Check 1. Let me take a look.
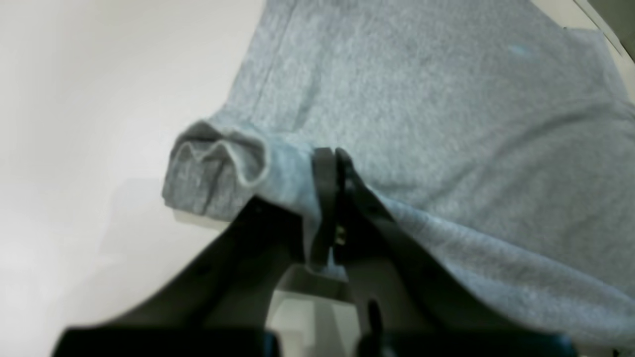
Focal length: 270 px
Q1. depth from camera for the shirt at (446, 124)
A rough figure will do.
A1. 25cm

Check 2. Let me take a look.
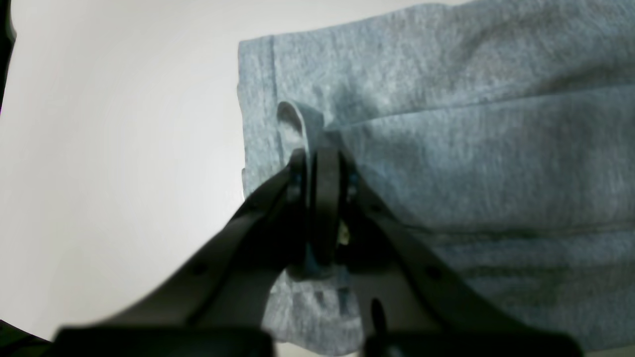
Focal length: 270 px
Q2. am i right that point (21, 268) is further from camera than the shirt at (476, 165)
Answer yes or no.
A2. yes

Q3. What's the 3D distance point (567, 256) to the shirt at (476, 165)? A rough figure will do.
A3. 6cm

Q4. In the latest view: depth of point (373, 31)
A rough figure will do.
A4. 15cm

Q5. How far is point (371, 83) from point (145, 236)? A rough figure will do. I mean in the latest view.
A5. 19cm

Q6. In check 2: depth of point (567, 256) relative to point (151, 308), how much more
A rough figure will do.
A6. 7cm

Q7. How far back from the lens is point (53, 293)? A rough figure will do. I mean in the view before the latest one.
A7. 12cm

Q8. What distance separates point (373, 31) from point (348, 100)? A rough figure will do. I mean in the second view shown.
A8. 4cm

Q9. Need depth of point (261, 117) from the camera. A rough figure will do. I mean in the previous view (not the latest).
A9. 19cm

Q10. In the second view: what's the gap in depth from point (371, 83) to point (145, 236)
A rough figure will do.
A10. 5cm

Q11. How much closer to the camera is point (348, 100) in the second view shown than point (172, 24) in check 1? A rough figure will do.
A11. 4cm

